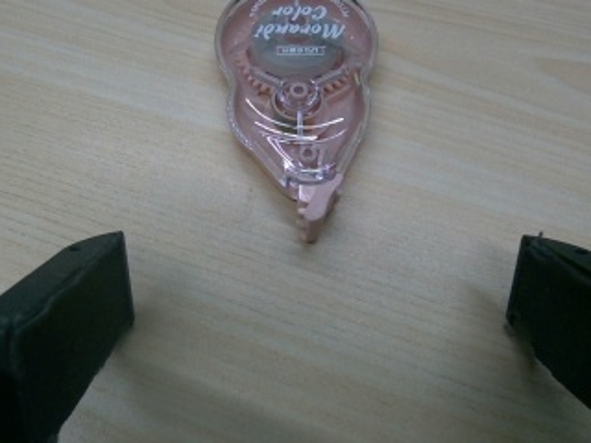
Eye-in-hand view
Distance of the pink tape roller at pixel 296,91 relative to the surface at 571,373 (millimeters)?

approx. 93 millimetres

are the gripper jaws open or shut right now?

open, jaws wide apart

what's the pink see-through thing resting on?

the pink see-through dispenser is lying on a light wood-grain surface.

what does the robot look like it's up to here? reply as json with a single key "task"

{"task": "reaching for the pink correction tape to pick it up"}

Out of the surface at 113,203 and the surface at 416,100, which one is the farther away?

the surface at 416,100

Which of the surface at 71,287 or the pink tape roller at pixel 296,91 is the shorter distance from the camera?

the surface at 71,287

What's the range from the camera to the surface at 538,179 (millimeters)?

approx. 121 millimetres

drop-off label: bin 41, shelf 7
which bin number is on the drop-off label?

bin 41

